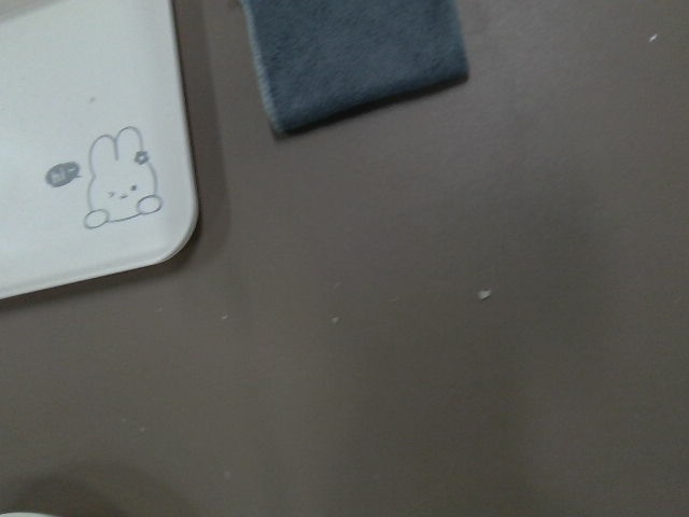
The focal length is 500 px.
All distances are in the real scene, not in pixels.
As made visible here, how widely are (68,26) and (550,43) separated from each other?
332mm

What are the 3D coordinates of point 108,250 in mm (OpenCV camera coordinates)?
(-159, -4, 332)

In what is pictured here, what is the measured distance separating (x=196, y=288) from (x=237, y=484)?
0.122 meters

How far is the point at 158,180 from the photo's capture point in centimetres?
32.9

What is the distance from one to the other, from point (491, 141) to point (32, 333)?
0.328m

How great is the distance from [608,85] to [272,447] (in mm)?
280

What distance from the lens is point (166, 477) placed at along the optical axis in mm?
310

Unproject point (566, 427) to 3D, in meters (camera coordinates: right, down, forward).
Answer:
(0.116, 0.089, 0.260)

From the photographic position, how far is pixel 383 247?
11.51 inches

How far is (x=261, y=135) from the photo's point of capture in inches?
12.54

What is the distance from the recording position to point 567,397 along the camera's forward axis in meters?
0.261

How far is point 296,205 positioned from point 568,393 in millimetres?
187

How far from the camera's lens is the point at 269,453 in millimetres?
296

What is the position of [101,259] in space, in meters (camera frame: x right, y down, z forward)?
(-0.163, 0.001, 0.332)

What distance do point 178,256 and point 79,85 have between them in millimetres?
149

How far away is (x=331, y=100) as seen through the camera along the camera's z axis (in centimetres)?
29.9

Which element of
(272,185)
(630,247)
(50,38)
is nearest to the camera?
(630,247)

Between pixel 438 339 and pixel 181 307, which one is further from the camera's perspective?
pixel 181 307

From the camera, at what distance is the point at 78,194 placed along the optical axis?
0.344 metres

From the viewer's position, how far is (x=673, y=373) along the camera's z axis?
25.1cm

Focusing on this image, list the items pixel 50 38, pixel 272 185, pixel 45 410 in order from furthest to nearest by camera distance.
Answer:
1. pixel 50 38
2. pixel 45 410
3. pixel 272 185

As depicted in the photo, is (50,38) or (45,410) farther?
(50,38)

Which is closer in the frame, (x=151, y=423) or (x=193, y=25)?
(x=151, y=423)
